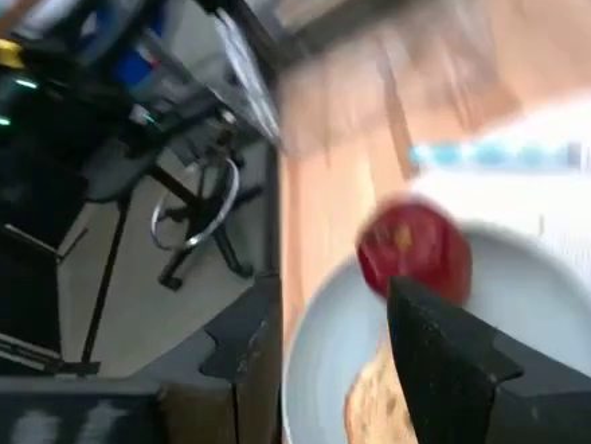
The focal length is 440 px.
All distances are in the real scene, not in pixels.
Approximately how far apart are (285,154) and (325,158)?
0.198 ft

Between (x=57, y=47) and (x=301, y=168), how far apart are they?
15.18 inches

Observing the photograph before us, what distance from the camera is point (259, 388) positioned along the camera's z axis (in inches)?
3.01

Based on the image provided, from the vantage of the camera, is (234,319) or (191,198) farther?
(191,198)

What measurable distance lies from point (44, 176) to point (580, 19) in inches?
25.74

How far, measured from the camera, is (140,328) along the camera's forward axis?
67.93 inches

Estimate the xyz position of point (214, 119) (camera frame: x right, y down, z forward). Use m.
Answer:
(-0.123, -0.155, 0.656)

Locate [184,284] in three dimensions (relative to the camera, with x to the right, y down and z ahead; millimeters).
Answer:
(-436, 246, 1715)

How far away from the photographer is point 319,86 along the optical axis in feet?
1.777

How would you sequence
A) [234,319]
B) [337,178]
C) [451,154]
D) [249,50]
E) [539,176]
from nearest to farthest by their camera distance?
1. [234,319]
2. [539,176]
3. [451,154]
4. [337,178]
5. [249,50]

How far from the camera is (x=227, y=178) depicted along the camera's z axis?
1.919 meters

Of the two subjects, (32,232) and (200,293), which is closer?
(200,293)

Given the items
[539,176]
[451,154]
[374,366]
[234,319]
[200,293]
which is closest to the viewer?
[234,319]

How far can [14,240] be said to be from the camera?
2.263 metres

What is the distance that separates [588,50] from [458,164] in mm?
139

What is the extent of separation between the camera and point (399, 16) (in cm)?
52.0

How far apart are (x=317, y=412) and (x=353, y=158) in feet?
0.818

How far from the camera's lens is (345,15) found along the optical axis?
0.556 meters

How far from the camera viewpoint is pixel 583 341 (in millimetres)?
241

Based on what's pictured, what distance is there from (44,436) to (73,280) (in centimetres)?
251.0

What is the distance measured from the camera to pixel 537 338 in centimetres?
26.0

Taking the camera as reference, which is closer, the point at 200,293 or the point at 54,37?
the point at 54,37

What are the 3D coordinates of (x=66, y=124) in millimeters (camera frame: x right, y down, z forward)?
(-344, -146, 648)
